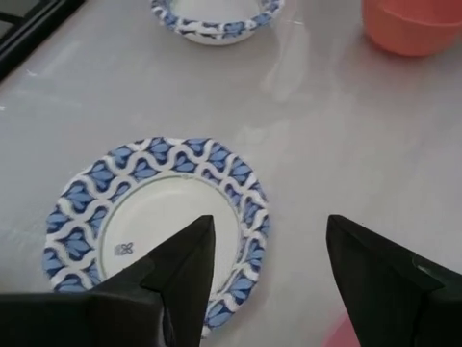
Prompt: With the blue-patterned bowl at pixel column 207, row 33 as the reference, is the orange bowl at pixel column 415, row 27 to its left or right in the image?
Response: Right

Prompt: If the gripper travels 20 cm the way it's pointing, do its fingertips stop short of the point level with the blue-patterned bowl at pixel column 207, row 33?
Response: Yes

